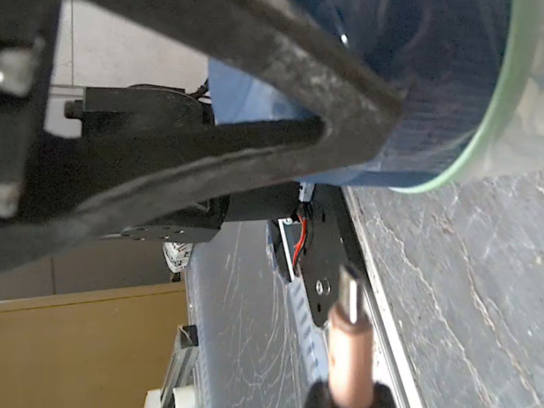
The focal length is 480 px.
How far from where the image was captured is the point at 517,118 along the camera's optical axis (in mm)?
109

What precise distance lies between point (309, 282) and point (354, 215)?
6.5 cm

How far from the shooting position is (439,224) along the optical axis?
0.217m

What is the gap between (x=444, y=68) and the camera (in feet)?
0.309

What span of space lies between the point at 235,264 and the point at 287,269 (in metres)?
0.162

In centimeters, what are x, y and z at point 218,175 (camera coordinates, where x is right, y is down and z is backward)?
(-0.9, -0.5, -9.0)

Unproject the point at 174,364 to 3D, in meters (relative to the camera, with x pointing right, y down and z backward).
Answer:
(-0.135, 0.217, -0.801)

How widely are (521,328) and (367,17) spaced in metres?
0.138

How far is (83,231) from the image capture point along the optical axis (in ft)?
0.293

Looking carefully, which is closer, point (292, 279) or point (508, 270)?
point (508, 270)

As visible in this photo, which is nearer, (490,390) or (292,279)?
(490,390)

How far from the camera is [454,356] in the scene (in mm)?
213

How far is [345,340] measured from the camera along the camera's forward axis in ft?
0.260

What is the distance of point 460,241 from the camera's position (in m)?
0.204

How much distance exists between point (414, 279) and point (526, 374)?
7.4 cm

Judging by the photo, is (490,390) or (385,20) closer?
(385,20)

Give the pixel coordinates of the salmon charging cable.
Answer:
(349, 347)

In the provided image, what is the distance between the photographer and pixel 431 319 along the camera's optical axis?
0.228 meters
